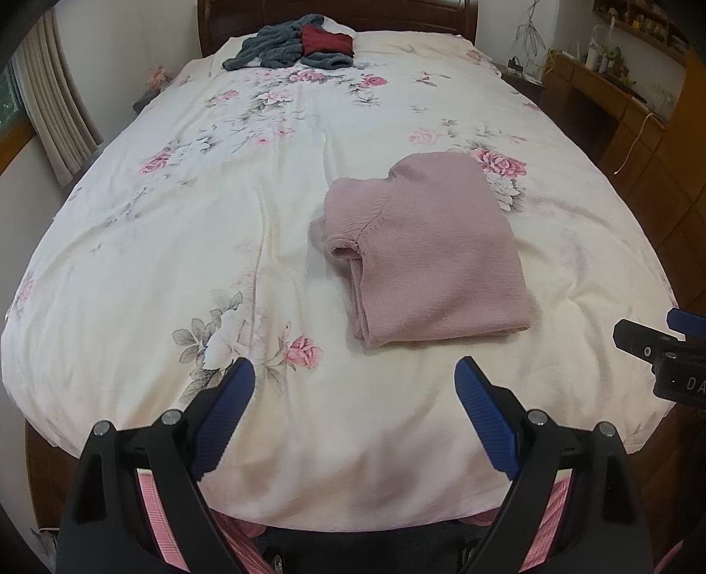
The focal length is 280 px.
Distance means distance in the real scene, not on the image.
Tell me the distance between the spot at column 235, row 473 and the spot at column 379, row 290.
Answer: approximately 25.5 centimetres
The spot at column 337, row 120 is how far from the camera?
Answer: approximately 59.2 centimetres
The spot at column 235, row 473 vs the spot at column 513, row 179: is the first one farther from the camera?
Answer: no
From the camera, how far is the spot at column 409, row 321?
Answer: approximately 28.3 centimetres
In this image, is the spot at column 130, row 276 over 20 centimetres away from the camera?
Answer: yes
